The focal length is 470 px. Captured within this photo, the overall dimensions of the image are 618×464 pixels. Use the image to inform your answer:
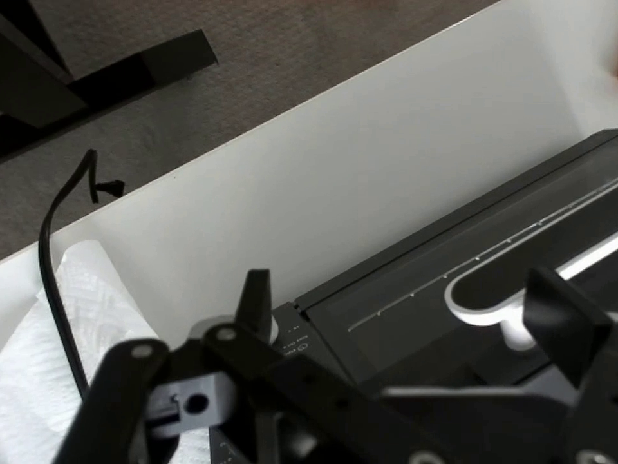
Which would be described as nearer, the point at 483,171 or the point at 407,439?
the point at 407,439

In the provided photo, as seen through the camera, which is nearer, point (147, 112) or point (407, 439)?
point (407, 439)

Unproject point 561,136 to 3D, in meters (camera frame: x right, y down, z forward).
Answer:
(0.214, -0.081, 0.402)

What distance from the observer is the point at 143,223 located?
1.122 ft

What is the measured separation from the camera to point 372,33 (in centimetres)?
116.1

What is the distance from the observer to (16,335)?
313 millimetres

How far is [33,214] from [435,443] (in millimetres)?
1161

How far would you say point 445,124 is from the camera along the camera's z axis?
0.38m

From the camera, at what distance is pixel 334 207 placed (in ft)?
1.21

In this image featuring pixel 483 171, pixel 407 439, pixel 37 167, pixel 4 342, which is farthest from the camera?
pixel 37 167

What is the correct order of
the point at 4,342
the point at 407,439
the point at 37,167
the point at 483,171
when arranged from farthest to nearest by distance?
1. the point at 37,167
2. the point at 483,171
3. the point at 4,342
4. the point at 407,439

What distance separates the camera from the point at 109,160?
1.07 m

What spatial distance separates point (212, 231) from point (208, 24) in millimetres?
889

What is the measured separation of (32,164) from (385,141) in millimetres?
944

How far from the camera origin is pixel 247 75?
1109mm

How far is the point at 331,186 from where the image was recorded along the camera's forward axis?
36.9 cm

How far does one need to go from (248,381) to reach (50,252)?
29.0 cm

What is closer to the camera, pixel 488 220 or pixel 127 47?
pixel 488 220

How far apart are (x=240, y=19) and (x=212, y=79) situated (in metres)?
0.15

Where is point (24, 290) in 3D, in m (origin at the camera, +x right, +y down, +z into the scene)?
(-0.196, 0.040, 0.325)

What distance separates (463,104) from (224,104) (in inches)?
31.92

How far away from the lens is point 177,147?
1.09m

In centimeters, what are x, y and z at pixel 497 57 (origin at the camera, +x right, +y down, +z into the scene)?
(15.5, -14.3, 38.8)
